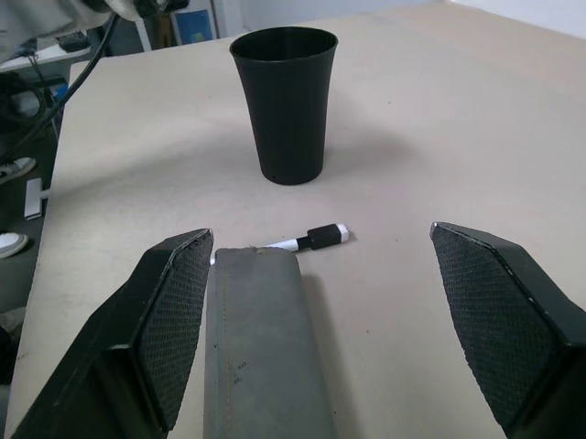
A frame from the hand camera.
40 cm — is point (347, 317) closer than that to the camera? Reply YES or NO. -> YES
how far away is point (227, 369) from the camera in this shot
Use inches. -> About 6.8 in.
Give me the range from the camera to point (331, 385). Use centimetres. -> 18.8 cm or so.
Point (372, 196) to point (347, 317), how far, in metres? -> I'd say 0.119 m.
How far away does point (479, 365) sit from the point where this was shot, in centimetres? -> That's 7.9 cm.
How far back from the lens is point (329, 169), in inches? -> Its depth is about 13.2 in.
